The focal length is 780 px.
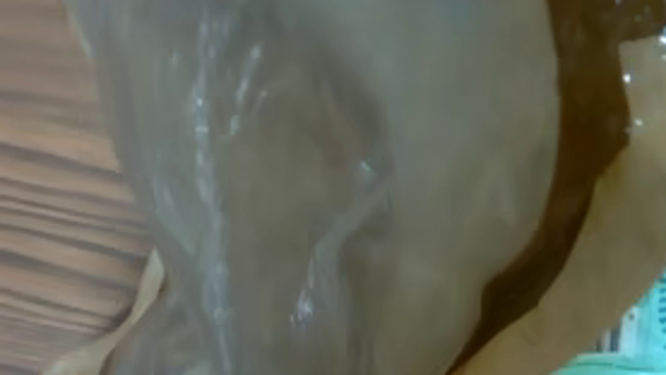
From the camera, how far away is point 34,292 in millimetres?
223

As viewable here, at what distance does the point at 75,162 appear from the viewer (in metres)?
0.21

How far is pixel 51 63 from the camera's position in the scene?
208mm

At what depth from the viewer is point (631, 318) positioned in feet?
0.59

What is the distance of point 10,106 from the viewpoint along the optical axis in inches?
8.35

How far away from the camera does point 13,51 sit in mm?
209

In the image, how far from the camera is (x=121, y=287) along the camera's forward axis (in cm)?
21.9

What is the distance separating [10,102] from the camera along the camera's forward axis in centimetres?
21.2
